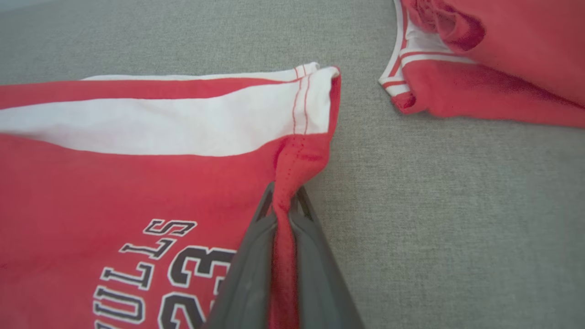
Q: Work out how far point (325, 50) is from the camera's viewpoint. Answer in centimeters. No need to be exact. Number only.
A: 17
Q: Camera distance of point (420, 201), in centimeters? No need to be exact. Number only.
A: 12
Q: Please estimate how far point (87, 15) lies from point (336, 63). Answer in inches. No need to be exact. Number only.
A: 11
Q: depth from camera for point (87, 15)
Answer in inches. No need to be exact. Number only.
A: 9
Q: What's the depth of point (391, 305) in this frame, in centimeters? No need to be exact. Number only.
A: 11
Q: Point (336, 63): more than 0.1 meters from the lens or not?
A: Yes.
